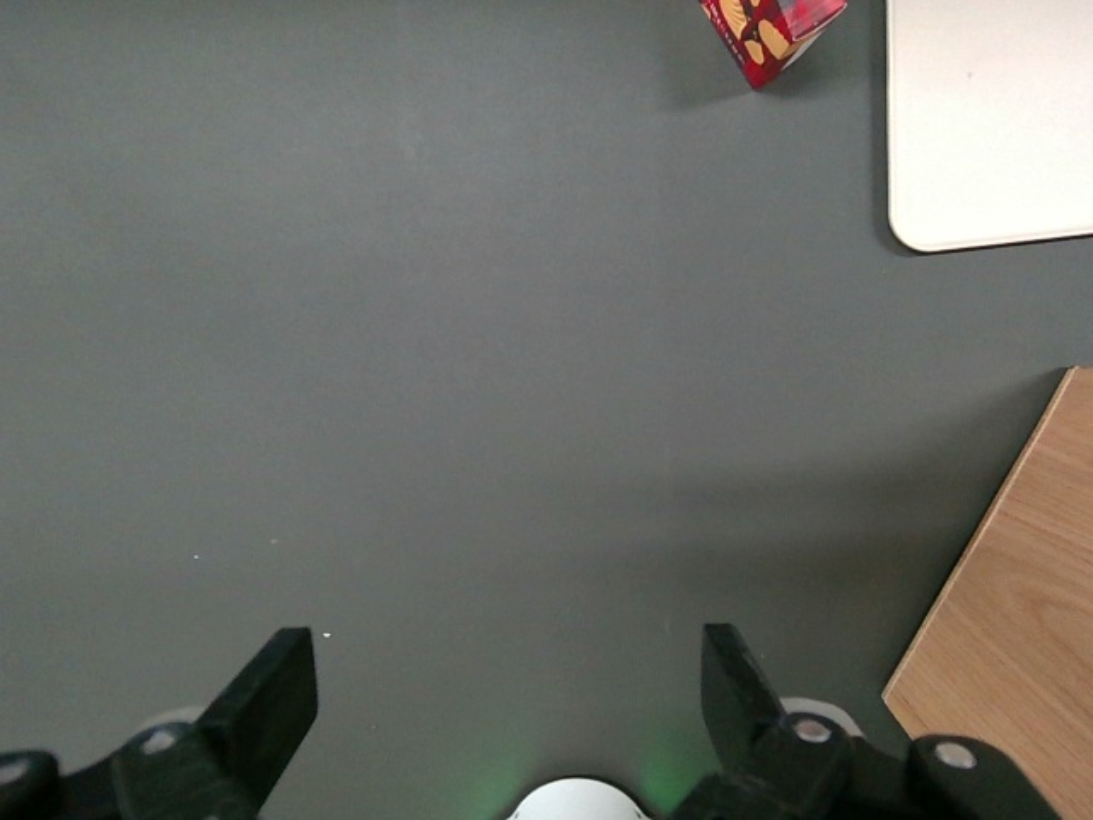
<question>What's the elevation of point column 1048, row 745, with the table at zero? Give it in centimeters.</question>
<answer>18.1 centimeters</answer>
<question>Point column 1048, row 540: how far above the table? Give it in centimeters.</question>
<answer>8.6 centimeters</answer>
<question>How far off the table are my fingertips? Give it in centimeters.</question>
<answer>44.5 centimeters</answer>
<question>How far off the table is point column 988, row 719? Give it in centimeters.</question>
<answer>13.1 centimeters</answer>
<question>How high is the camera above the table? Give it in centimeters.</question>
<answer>59.3 centimeters</answer>
